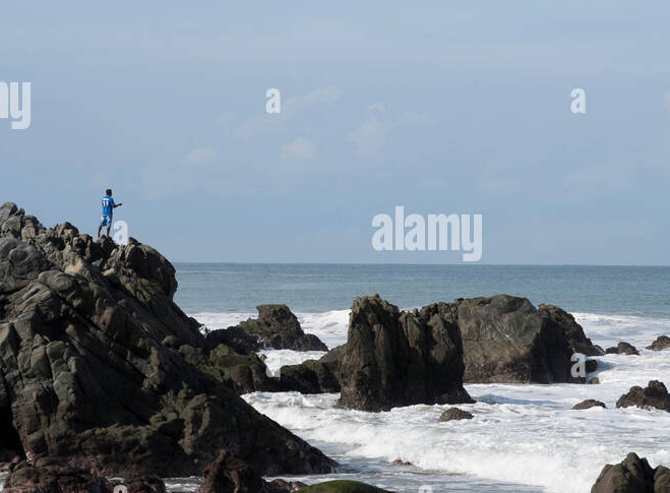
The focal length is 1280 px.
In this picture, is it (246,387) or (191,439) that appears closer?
(191,439)

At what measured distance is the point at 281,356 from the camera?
46.5 metres

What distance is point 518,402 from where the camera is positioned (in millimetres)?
33732

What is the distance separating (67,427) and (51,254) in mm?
20539

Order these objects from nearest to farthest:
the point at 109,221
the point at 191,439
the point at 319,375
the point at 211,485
the point at 211,485, the point at 191,439, the point at 319,375, the point at 109,221

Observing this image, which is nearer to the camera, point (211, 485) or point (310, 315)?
point (211, 485)

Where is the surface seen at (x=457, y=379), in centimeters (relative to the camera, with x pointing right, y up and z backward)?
(321, -351, -3346)

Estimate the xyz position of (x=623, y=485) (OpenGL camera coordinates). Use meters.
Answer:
(3.35, -2.78, -14.61)

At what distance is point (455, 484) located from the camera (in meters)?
21.1

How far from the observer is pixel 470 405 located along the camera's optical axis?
32.2 m

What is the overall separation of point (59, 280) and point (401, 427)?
802 cm

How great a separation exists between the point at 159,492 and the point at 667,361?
30.2m

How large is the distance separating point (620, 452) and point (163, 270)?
2082 centimetres

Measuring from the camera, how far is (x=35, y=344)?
22.1 metres

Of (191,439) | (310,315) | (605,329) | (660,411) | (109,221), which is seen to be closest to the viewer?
(191,439)

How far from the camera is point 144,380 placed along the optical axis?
22458 mm

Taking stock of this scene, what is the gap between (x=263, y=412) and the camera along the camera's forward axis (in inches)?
1249

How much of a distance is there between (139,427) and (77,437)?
3.43ft

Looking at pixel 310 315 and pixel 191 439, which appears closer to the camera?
pixel 191 439

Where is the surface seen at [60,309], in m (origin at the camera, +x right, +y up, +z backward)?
(-4.82, -1.12, -22.93)

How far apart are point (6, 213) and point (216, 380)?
84.4 ft

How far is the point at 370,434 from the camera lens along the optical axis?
1068 inches

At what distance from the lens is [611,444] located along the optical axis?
2352 cm
